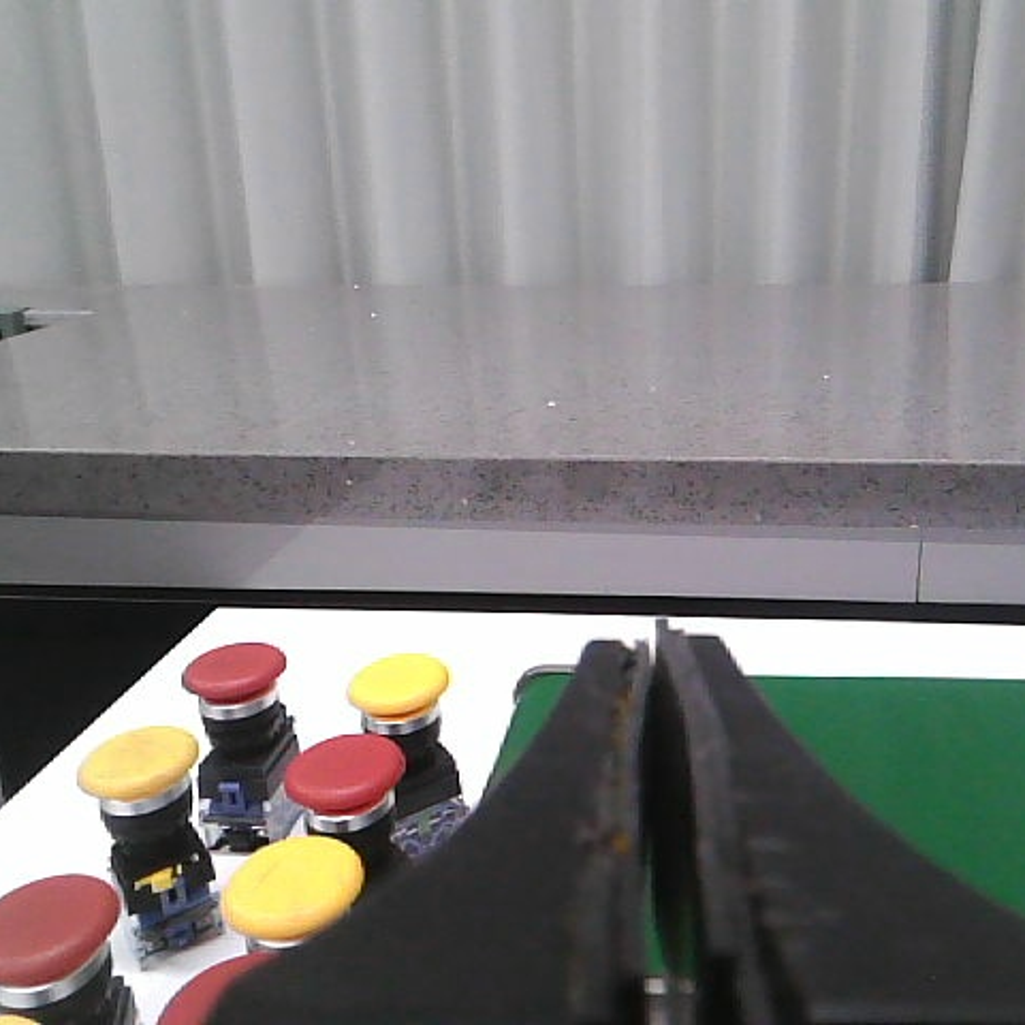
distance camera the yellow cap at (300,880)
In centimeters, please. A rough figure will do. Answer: 30 centimeters
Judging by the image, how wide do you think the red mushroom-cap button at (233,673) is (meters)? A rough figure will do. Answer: 0.04 meters
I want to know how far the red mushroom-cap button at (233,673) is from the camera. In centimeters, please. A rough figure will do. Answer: 41 centimeters
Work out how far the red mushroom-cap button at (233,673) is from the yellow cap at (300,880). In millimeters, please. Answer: 131 millimeters
